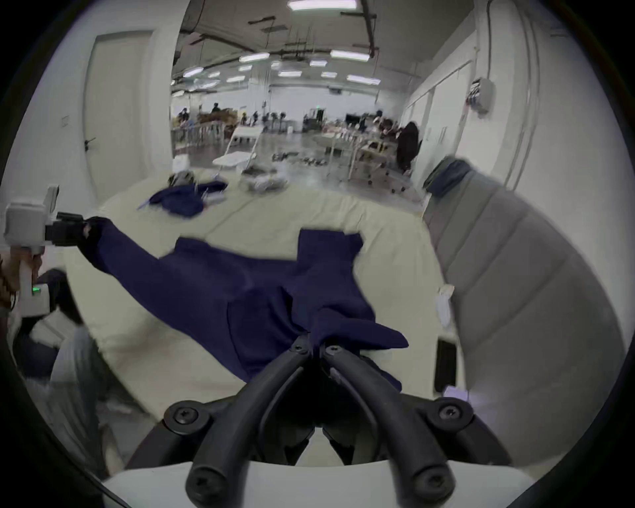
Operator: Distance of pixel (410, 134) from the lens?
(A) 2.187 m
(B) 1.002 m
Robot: (A) 2.187 m
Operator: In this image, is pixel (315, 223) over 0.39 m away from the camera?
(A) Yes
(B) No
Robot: (A) Yes
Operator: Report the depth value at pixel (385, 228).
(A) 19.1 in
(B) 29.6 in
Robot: (B) 29.6 in
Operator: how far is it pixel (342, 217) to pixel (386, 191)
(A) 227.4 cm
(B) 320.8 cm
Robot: (A) 227.4 cm
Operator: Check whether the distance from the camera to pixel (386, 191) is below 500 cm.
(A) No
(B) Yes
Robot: (B) Yes
